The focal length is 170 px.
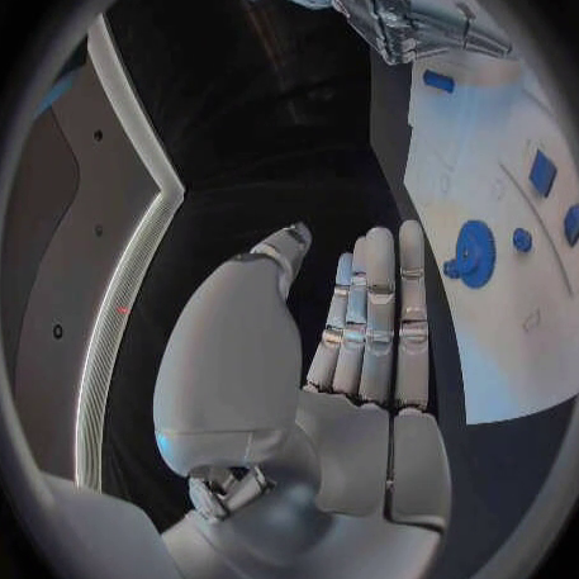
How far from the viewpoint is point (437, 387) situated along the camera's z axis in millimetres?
202

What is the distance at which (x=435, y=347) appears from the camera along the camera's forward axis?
8.92 inches

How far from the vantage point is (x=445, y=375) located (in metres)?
0.187

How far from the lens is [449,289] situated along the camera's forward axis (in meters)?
0.183

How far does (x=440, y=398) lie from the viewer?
0.190 meters

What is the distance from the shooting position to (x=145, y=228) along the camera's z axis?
1238 millimetres
